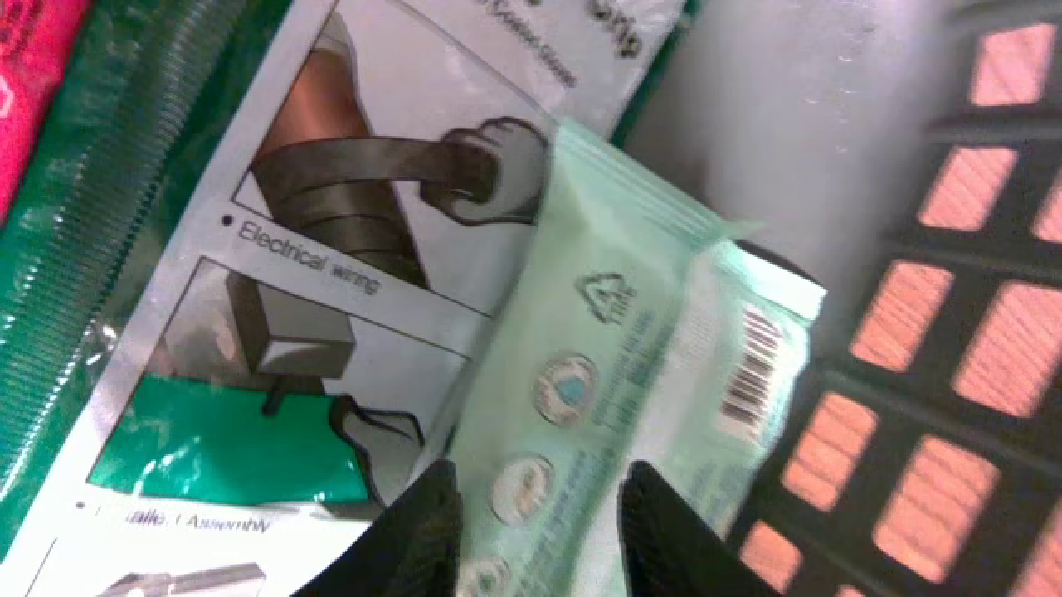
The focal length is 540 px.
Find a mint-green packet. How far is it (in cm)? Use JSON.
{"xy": [647, 357], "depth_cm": 9.9}
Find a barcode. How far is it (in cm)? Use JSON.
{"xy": [747, 400], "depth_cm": 11.4}
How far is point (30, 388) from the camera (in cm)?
7.5
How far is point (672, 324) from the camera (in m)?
0.10
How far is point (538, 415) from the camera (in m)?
0.09
